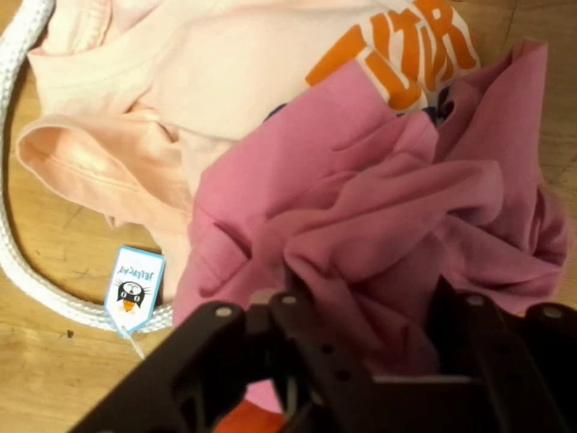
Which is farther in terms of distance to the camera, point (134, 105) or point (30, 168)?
point (134, 105)

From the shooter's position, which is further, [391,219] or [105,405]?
[391,219]

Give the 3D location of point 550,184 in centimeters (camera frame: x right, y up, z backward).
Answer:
(14.1, 1.7, -24.3)

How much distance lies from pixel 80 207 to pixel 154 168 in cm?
6.2

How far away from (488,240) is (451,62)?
10.2cm

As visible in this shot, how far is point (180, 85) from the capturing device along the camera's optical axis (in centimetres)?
20.2

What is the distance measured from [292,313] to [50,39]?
20.8 cm

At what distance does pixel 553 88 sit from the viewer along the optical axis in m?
0.226

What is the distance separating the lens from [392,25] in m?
0.177

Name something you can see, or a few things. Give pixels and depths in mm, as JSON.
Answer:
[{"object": "pink cloth", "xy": [369, 198], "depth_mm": 138}, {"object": "tag", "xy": [133, 288], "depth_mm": 271}, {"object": "pale printed fabric", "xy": [226, 71], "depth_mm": 191}]

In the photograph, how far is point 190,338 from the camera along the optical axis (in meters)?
0.107

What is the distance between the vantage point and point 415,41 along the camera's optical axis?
0.600 feet

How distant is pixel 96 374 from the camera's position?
0.304 metres

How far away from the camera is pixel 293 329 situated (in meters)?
0.108

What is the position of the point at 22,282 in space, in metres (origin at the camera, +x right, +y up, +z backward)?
(-0.169, -0.042, -0.275)

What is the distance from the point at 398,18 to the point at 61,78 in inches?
6.82

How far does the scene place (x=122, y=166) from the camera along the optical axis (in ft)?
0.748

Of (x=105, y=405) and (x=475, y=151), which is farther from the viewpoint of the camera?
(x=475, y=151)
